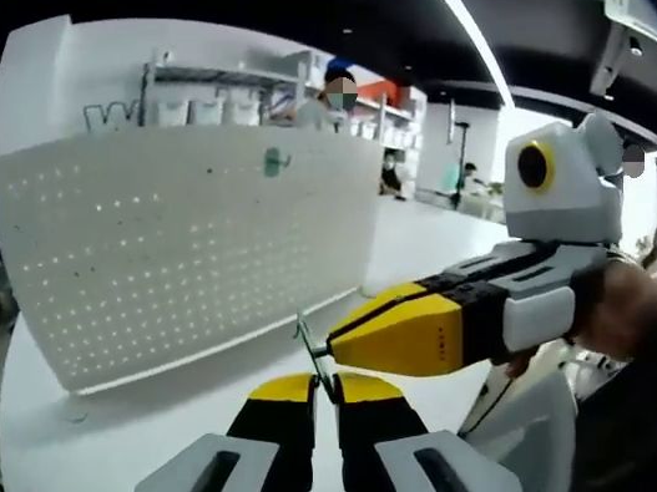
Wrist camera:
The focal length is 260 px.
1. What's the z-distance of the small green hook at x=278, y=165 from the camera? Roughly is fine. Use a full sentence.
The small green hook at x=278, y=165 lies at roughly 15in from the camera.
2. how far is the white pegboard at x=186, y=249 from the small green hook at x=278, y=165 in real life
Roughly is fine. Use a full sentence.
The segment joining the small green hook at x=278, y=165 and the white pegboard at x=186, y=249 has a length of 7in.
3. Camera-to-point x=253, y=105 range? Roughly is fine. Use a full sentence.
From where the picture was taken, point x=253, y=105 is about 82in away.
4. How much more distant from the viewpoint is point x=448, y=214 than point x=392, y=279? Roughly is fine. Use a full sentence.
In this image, point x=448, y=214 is behind point x=392, y=279 by roughly 37in.
5. What depth would a depth sensor at the camera report for the white pegboard at x=186, y=249? Roughly is fine. Use a full sentence.
The white pegboard at x=186, y=249 has a depth from the camera of 13in.
6. How far is point x=388, y=91 from me, looking through this camera? Roughly is fine. Use a full sentence.
In this image, the depth of point x=388, y=91 is roughly 157in.
